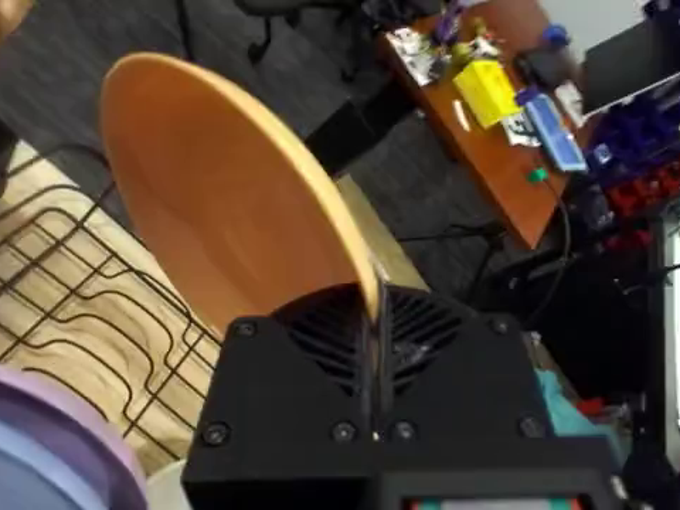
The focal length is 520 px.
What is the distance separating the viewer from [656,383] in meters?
1.325

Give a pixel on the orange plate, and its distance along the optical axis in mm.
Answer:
(227, 199), 229 mm

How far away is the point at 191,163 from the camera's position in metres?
0.225

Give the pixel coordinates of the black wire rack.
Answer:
[43, 284]

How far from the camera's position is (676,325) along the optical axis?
1.530 m

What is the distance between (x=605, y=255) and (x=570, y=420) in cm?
70.6

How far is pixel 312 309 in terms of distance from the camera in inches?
7.02

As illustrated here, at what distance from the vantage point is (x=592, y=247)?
227.0cm

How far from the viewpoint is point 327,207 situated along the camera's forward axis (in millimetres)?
179

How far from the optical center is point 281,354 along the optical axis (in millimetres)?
155

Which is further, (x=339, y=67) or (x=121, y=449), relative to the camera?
(x=339, y=67)

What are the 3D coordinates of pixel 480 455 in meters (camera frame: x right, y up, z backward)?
(0.030, -0.043, -0.110)

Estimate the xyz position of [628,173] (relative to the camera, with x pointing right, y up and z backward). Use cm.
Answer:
(190.6, 54.0, -332.1)

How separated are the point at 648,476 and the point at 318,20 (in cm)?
230.2

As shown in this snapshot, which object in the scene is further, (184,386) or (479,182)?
(479,182)

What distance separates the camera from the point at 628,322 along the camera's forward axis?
6.557 ft

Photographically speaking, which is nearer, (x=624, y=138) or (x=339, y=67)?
(x=339, y=67)

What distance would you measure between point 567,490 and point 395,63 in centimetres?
127.0

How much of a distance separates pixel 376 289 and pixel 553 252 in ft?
8.064
